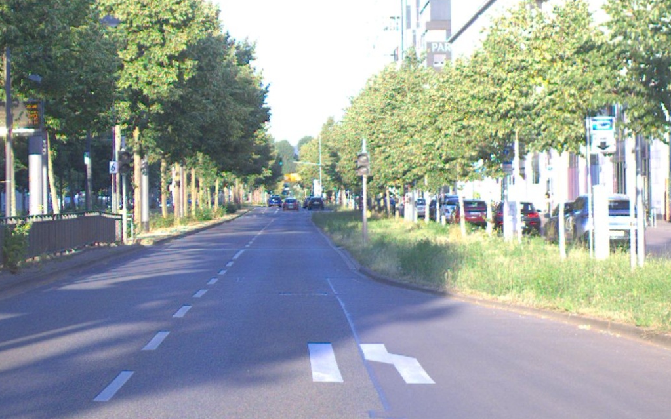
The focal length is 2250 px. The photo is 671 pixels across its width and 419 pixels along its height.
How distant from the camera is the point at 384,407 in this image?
688 inches

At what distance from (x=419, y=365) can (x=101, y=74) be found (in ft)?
115

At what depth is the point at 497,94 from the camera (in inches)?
2249

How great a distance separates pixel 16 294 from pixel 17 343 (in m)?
10.6

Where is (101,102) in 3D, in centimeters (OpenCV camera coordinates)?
(-597, -271, 5724)

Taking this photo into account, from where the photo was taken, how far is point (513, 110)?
5723cm

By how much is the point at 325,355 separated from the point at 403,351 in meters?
1.02

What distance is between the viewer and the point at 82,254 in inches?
2032

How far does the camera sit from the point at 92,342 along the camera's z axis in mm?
24135

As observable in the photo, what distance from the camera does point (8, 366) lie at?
20908 millimetres

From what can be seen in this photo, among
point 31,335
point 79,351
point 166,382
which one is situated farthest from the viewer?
point 31,335

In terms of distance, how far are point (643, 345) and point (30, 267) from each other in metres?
18.5

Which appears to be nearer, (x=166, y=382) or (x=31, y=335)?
(x=166, y=382)

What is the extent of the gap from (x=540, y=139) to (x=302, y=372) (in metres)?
38.1

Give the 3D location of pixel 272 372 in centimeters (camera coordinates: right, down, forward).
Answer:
(-58, 150, 2072)

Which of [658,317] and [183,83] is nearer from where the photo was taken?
[658,317]

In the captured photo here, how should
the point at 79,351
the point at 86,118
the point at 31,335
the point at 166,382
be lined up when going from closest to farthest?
1. the point at 166,382
2. the point at 79,351
3. the point at 31,335
4. the point at 86,118

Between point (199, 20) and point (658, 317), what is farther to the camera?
point (199, 20)

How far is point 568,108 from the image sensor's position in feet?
159

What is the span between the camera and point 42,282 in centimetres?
3830

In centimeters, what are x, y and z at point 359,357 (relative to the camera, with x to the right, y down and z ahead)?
(24, 148, 2269)

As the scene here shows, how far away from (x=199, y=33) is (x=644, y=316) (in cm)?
4897

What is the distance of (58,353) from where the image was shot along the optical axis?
23.0 m
